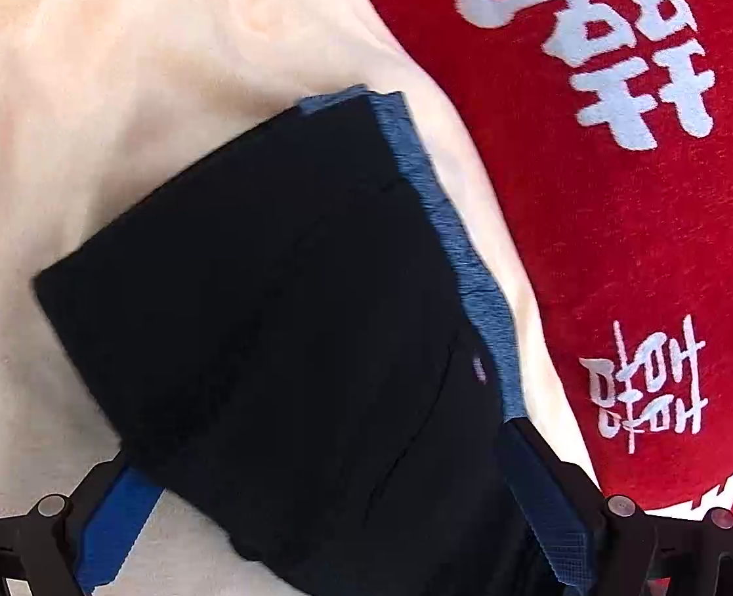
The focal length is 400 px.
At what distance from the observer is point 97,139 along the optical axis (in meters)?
0.10

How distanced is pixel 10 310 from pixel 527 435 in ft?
0.47

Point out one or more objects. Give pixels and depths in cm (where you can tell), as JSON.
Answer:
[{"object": "red cloth", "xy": [631, 251], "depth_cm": 26.9}, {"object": "pants", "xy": [283, 317]}, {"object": "blue patterned waistband", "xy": [460, 251]}]

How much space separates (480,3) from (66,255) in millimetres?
260

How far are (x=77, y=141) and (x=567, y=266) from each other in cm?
32.4

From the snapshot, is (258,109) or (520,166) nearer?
(258,109)

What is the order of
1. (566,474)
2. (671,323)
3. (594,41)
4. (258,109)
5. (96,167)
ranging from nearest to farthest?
(566,474) → (96,167) → (258,109) → (594,41) → (671,323)

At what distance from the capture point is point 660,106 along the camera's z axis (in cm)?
19.9

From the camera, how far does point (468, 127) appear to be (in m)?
0.27

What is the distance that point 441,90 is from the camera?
10.11 inches

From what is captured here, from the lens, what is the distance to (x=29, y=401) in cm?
8.2

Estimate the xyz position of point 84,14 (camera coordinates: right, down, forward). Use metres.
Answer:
(-0.099, -0.104, 0.092)

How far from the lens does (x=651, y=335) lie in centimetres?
30.0

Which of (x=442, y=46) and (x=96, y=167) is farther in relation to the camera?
(x=442, y=46)

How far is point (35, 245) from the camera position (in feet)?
0.28

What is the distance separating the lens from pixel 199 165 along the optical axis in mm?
124

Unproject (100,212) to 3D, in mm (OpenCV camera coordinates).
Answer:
(-80, -26, 102)

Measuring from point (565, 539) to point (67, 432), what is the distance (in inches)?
5.18
